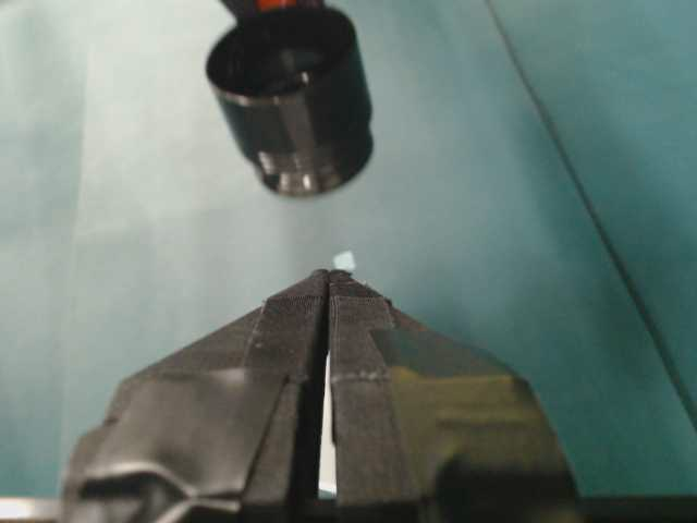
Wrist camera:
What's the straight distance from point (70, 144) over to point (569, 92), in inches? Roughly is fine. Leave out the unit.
15

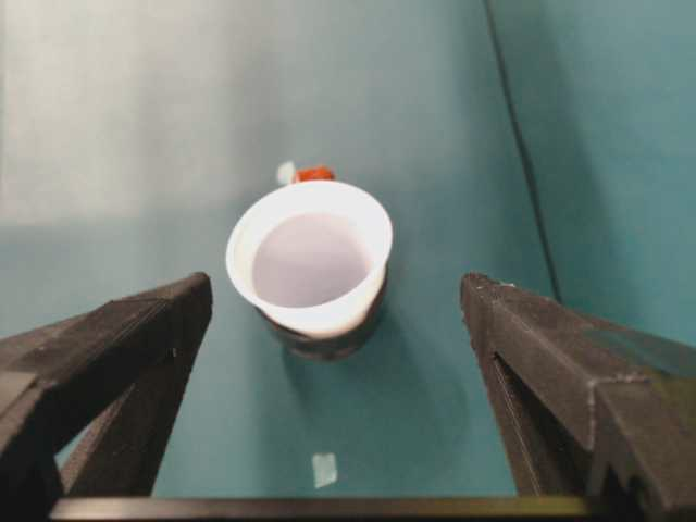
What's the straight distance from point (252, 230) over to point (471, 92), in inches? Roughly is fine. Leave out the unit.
8

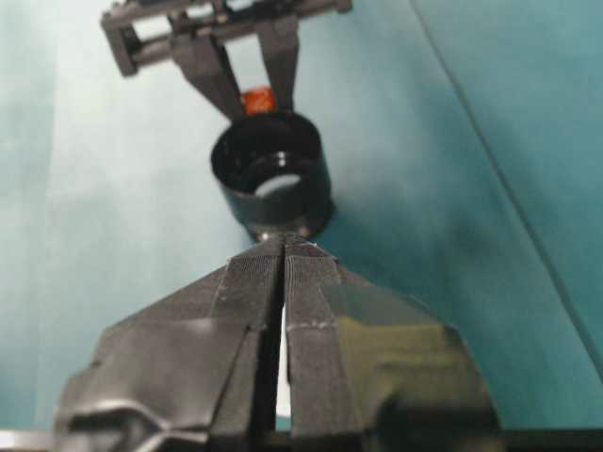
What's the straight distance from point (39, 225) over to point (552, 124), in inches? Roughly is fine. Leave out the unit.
16

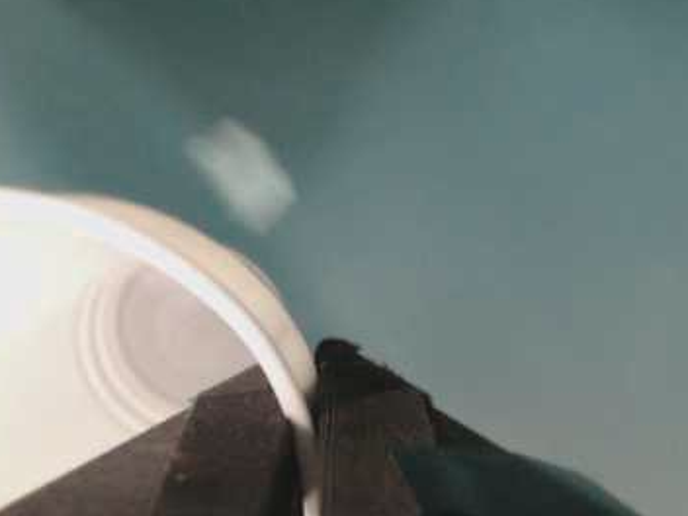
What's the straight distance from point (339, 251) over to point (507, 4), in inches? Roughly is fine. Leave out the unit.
2

